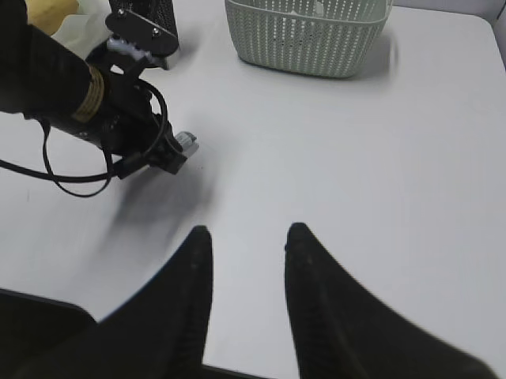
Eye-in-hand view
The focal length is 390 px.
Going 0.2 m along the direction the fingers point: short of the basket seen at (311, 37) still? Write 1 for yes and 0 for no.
1

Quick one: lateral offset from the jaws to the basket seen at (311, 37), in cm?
right 7.8

